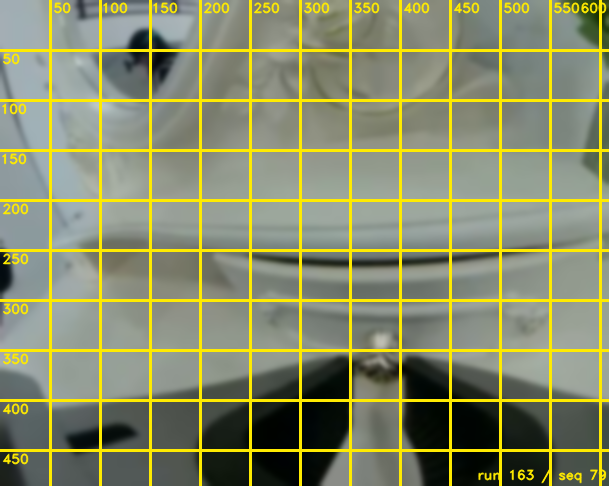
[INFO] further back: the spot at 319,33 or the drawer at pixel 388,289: spot at 319,33
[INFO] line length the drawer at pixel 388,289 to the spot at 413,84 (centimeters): 14
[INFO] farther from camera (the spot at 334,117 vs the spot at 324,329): spot at 334,117
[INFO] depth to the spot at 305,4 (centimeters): 14
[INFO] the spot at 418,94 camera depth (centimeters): 14
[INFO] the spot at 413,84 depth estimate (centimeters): 14
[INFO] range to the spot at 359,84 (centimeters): 16
